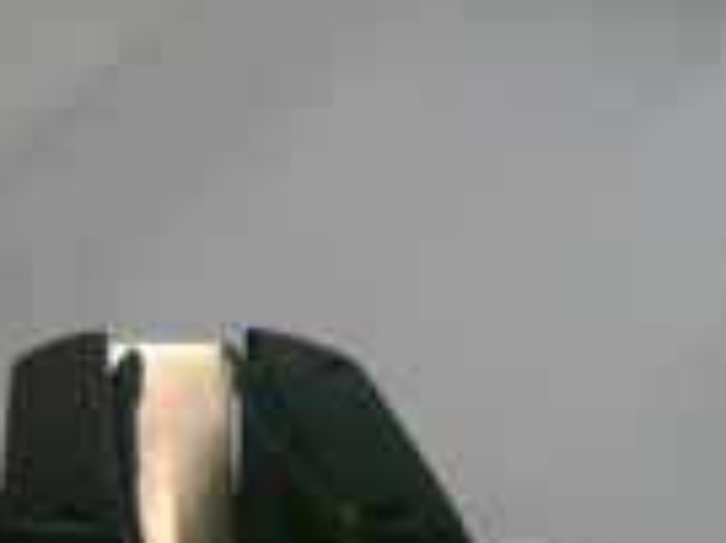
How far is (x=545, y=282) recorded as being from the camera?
22.3cm

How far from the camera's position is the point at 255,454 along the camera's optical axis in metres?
0.092

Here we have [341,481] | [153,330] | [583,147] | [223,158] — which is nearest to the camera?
[341,481]

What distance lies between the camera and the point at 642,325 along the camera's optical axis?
225 mm

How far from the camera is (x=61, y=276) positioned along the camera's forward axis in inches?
7.56

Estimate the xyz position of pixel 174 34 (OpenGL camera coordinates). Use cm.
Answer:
(-3.7, 4.6, -23.0)

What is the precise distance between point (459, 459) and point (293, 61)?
86mm

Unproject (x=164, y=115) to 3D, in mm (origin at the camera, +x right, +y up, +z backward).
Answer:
(-37, 29, -218)

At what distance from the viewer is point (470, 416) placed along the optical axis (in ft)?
0.664

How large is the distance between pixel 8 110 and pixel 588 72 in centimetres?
11.8

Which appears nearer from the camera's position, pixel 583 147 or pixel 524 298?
pixel 524 298

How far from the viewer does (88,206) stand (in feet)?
0.661

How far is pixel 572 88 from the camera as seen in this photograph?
0.253 metres

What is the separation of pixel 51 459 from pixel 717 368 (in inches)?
6.43

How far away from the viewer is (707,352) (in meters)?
0.225

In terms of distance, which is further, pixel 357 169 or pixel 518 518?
pixel 357 169

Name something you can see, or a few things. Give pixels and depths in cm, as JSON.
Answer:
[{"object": "thin shiny metal strip", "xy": [180, 486], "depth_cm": 9.5}]

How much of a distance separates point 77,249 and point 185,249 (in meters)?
0.019
